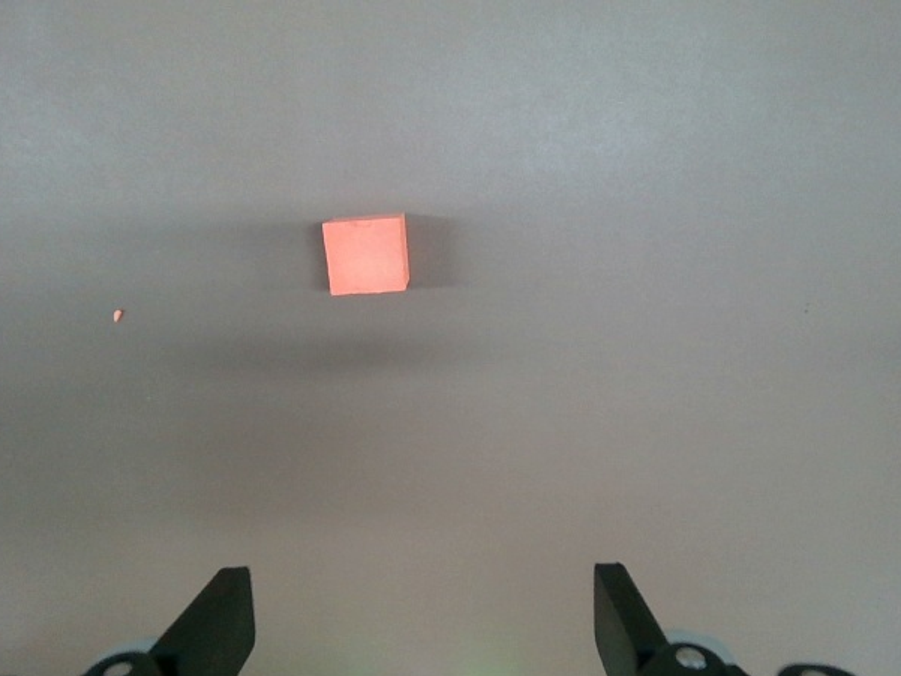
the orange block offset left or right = left by 6.4 centimetres
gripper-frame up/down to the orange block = up by 11.1 centimetres
